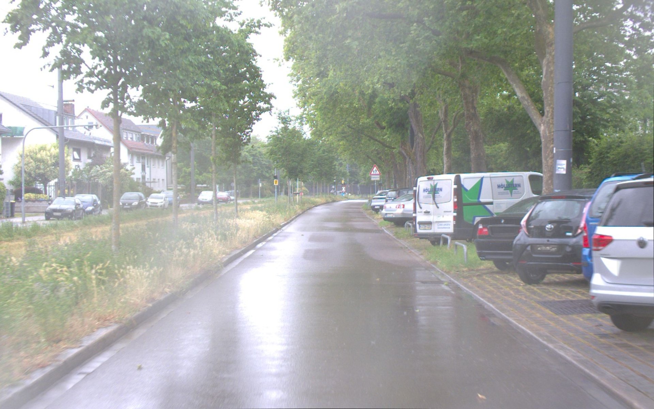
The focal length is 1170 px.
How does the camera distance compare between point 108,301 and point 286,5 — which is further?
point 286,5

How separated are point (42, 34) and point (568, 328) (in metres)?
9.17

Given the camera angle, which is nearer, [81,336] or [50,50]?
[81,336]

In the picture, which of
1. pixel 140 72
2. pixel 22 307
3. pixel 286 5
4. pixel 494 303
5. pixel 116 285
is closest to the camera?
pixel 22 307

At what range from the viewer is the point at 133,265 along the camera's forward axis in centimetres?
1526

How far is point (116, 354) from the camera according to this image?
35.1ft

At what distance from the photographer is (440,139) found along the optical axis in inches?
3095

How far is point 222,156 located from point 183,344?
2746cm

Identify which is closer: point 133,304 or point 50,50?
point 133,304

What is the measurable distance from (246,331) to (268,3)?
2131 cm

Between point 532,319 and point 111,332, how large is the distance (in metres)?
5.00

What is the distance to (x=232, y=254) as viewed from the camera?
2448 cm

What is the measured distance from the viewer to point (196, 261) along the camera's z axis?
19.2m

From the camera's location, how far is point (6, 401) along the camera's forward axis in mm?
7035

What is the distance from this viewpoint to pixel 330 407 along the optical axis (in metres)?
8.20

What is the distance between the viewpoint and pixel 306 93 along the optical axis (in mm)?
79222

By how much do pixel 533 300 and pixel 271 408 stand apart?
853cm

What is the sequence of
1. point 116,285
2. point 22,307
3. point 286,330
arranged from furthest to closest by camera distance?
1. point 116,285
2. point 286,330
3. point 22,307

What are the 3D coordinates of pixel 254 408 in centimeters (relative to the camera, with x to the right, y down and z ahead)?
(-49, 144, 812)

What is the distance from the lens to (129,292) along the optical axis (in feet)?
45.1

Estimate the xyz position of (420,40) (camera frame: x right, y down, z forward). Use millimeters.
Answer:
(2466, -4106, 30092)

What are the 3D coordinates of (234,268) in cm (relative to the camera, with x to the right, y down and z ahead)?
(-163, 122, 2103)

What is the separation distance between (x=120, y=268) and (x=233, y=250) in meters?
9.70
